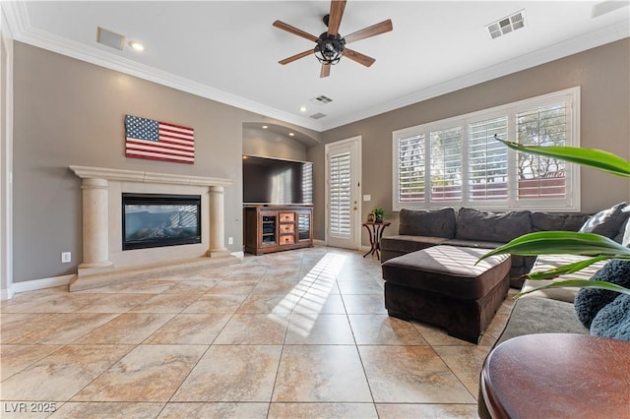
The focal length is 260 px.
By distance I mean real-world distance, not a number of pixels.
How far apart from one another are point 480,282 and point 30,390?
8.45ft

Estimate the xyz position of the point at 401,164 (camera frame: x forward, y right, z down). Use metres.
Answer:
(4.61, 1.56, -0.81)

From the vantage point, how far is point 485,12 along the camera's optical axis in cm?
254

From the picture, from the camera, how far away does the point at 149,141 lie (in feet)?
11.8

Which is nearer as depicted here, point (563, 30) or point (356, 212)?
point (563, 30)

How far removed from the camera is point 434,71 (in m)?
3.63

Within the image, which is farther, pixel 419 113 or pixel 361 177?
pixel 361 177

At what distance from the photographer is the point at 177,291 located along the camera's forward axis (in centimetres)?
272

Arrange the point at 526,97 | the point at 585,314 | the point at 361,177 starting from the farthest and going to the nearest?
the point at 361,177 > the point at 526,97 > the point at 585,314

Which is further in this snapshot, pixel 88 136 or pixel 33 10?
pixel 88 136

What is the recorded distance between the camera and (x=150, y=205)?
3580 millimetres

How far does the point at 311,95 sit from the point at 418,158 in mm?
2146

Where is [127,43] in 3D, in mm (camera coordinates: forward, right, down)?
(3016, -2217, -1961)

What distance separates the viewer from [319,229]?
6.09 metres

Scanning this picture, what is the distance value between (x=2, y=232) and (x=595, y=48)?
6473 millimetres

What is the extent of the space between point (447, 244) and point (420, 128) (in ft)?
6.93

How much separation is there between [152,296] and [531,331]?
117 inches

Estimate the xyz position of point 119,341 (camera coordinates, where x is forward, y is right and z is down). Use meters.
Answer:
(1.71, -1.31, 0.89)

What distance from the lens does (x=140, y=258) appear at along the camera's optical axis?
136 inches

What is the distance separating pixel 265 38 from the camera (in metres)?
2.91

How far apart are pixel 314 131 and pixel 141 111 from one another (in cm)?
339

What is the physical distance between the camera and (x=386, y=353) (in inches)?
62.1

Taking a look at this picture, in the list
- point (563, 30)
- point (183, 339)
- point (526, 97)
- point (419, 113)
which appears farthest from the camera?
point (419, 113)
